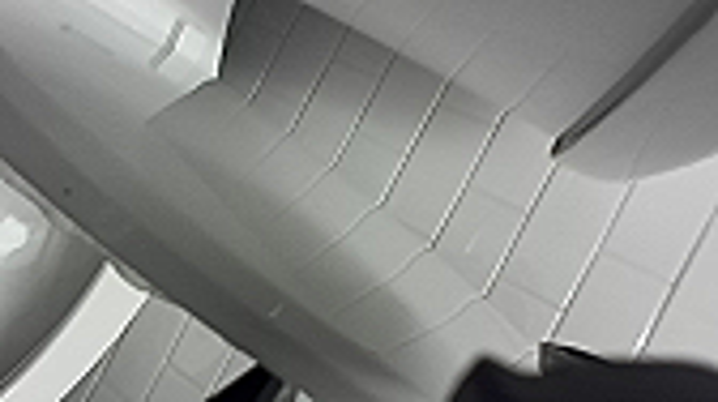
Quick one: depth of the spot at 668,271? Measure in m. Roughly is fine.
0.44
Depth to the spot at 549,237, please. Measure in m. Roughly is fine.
0.47
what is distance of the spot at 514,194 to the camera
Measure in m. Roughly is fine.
0.49
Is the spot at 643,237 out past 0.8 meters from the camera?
no
